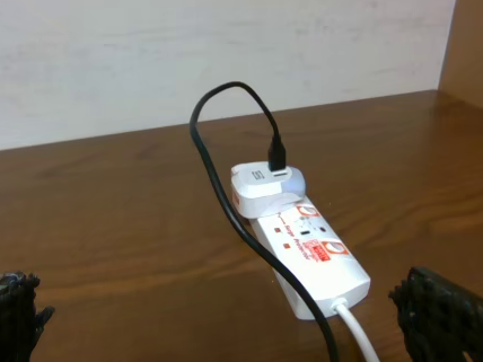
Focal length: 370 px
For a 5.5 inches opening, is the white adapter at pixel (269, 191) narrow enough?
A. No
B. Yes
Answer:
B.
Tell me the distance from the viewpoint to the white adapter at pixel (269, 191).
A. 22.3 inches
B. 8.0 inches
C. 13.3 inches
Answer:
C.
